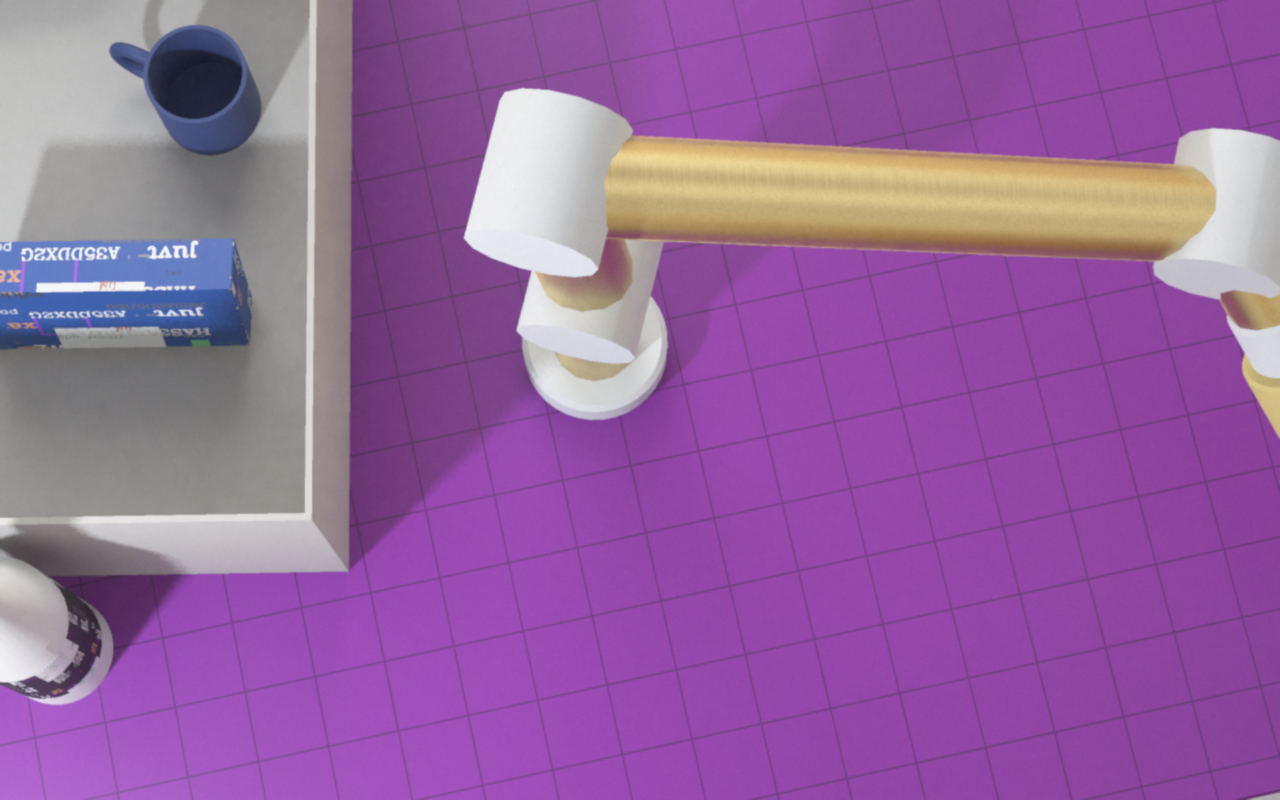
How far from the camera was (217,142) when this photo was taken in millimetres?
1899

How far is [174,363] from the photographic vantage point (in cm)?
189.2

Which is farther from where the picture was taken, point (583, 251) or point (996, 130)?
point (996, 130)

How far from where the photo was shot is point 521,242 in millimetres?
1482

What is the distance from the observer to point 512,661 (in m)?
1.851

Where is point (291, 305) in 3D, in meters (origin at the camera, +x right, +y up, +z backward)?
(-0.251, 0.068, -1.901)

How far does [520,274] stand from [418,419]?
0.129 meters

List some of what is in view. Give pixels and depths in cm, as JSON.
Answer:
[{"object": "mug", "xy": [197, 87], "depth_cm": 193.1}]

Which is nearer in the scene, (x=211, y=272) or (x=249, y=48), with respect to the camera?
(x=211, y=272)

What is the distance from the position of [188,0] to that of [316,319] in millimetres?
376

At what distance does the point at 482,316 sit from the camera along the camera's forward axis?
190.3cm

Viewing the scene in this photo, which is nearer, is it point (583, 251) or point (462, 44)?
point (583, 251)

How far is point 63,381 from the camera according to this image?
74.37 inches

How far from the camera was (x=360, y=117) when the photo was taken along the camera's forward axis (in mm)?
1934

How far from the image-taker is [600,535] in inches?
73.62

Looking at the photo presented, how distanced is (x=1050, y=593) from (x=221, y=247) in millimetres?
627

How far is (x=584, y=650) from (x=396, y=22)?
0.485 metres

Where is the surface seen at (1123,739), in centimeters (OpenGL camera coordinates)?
(33.7, -23.7, -184.1)
